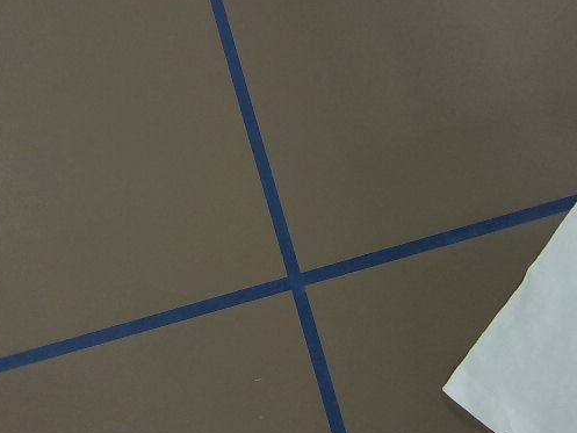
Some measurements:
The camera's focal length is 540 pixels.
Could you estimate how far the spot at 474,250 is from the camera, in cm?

40.2 cm

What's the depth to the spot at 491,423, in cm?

37.9 cm

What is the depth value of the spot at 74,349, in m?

0.398 m

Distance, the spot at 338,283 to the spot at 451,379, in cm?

10.2 cm

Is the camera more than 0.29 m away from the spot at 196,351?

yes

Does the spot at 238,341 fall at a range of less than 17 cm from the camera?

no

